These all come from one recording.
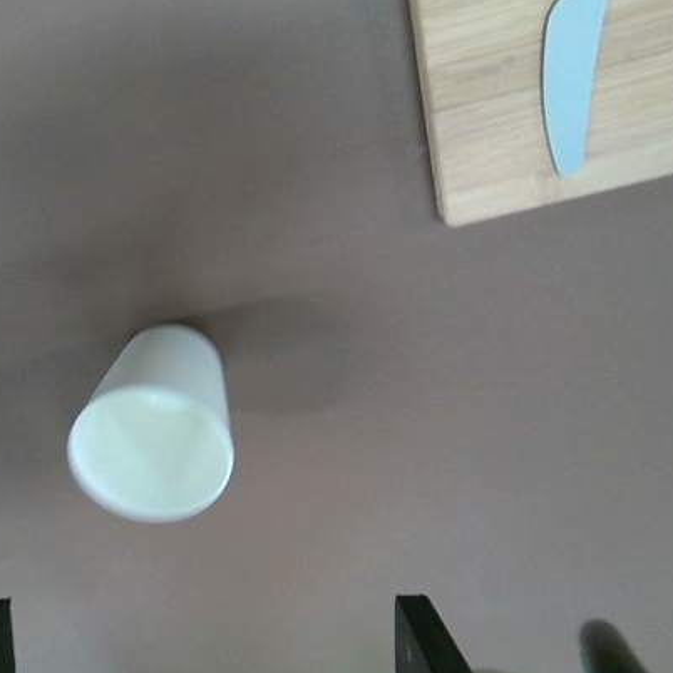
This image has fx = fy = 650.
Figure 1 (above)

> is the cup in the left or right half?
left
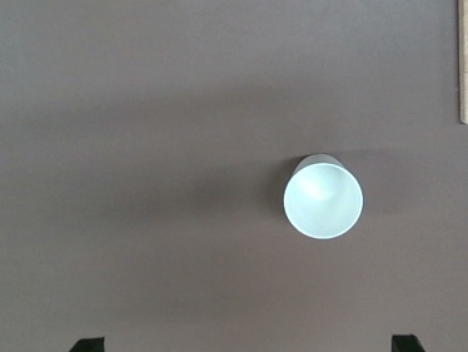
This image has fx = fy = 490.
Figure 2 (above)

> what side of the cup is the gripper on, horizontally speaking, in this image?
left
